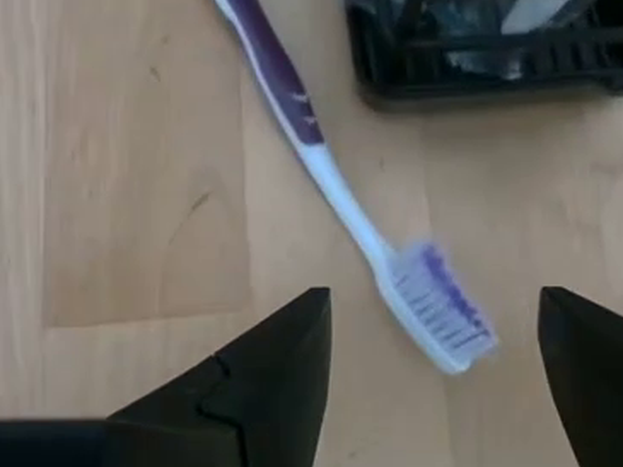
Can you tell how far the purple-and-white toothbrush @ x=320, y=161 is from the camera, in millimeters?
142 mm from the camera.
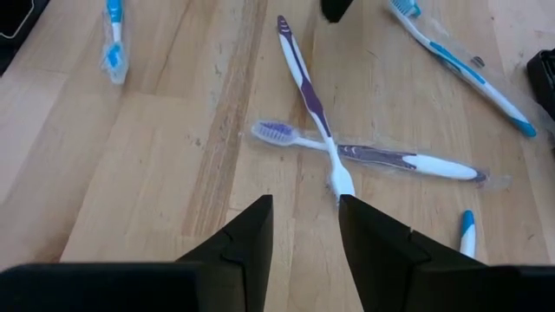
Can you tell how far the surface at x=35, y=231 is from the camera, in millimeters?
172 mm from the camera.
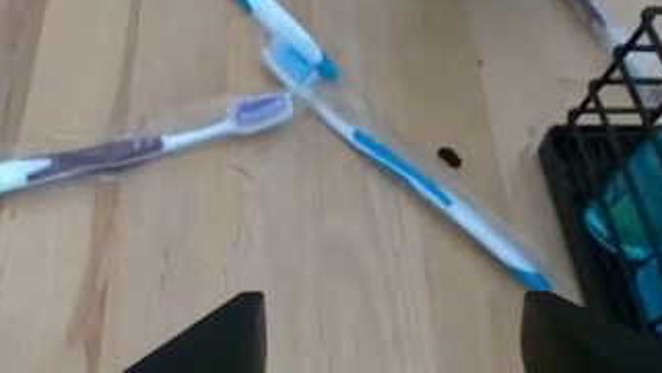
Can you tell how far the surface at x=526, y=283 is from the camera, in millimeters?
306 mm from the camera.
